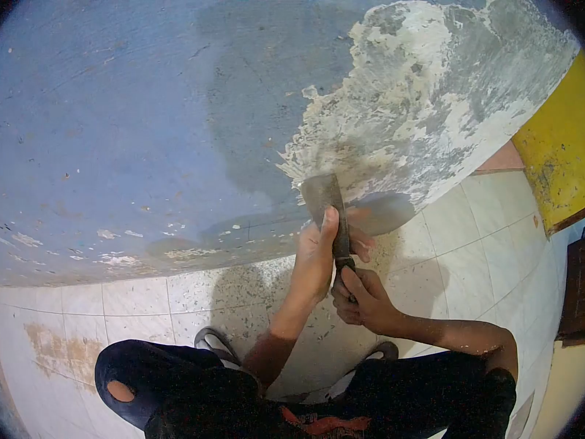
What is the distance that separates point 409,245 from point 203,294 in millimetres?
691

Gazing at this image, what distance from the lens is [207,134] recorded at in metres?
0.160

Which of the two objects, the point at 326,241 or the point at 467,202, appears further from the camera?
the point at 467,202

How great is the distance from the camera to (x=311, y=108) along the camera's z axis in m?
0.158

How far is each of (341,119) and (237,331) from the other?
1.990 feet

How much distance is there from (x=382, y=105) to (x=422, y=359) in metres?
0.740

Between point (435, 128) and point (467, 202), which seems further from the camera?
point (467, 202)

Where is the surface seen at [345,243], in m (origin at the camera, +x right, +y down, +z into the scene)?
(0.065, 0.029, 0.271)

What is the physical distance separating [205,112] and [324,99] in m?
0.087

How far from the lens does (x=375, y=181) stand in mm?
304

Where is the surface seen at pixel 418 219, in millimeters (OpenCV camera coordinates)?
(461, -2, 735)

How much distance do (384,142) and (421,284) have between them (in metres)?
0.630

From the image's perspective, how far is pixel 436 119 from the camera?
0.596ft

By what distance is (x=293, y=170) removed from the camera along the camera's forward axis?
24.1 centimetres

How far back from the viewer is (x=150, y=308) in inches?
22.79

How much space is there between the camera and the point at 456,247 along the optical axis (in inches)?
28.09

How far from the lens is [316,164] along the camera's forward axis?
23.7cm

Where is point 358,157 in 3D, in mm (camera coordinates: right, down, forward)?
(73, -69, 237)

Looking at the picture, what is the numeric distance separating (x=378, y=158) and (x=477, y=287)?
842 mm

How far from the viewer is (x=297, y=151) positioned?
0.209m
